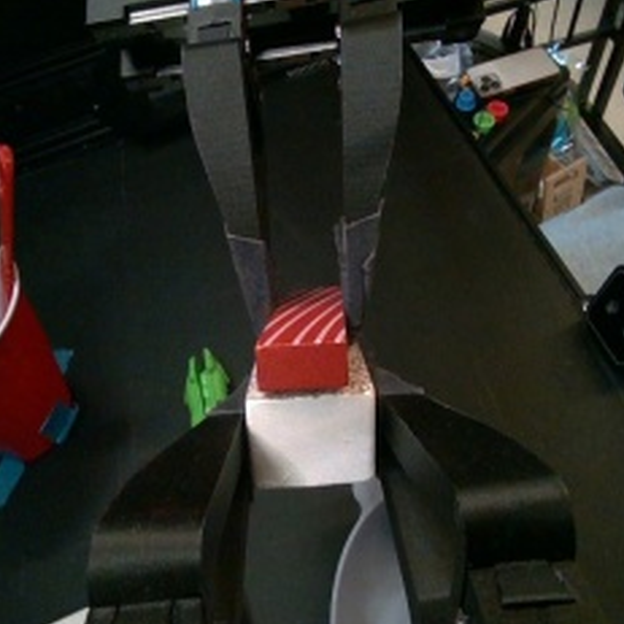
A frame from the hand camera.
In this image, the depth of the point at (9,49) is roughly 58.6 cm.
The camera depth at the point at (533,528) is 7.2 cm.
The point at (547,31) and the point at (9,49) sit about 167.7 cm from each other.
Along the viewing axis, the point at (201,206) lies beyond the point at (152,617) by 38.3 cm.
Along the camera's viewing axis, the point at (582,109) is 163.9 cm out.
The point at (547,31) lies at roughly 156.1 cm from the camera.
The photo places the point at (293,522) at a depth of 29.4 cm.
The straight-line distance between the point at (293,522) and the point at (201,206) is 27.1 cm.
